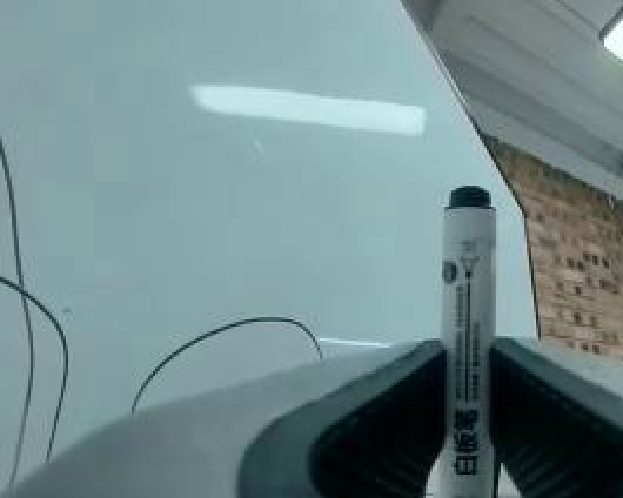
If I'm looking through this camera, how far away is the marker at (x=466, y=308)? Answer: 3.9 in
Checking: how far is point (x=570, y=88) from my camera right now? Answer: 54.0 in
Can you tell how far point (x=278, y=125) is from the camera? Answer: 8.7 in
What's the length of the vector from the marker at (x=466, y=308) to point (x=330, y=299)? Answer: 5.3 in
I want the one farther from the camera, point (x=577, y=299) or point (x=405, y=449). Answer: point (x=577, y=299)
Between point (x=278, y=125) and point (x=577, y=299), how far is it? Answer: 55.9 in
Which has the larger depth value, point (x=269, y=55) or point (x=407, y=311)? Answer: point (x=407, y=311)
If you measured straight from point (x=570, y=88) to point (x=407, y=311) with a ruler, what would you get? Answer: 73.1 in
